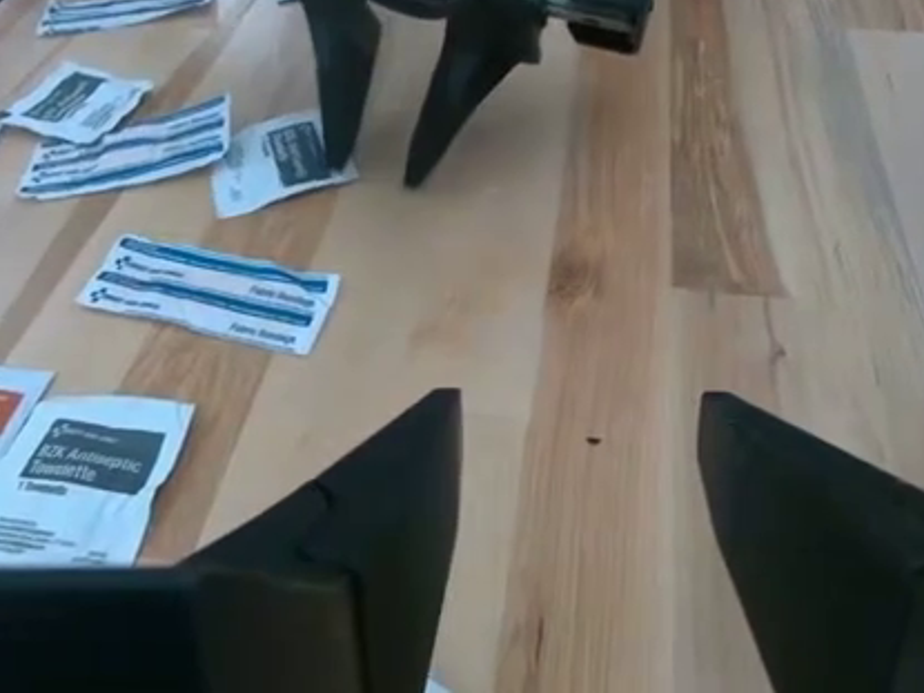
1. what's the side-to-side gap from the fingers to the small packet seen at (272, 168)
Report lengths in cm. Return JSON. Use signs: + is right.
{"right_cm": -11.1}
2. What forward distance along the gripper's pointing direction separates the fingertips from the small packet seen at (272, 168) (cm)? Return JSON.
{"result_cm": 20.3}
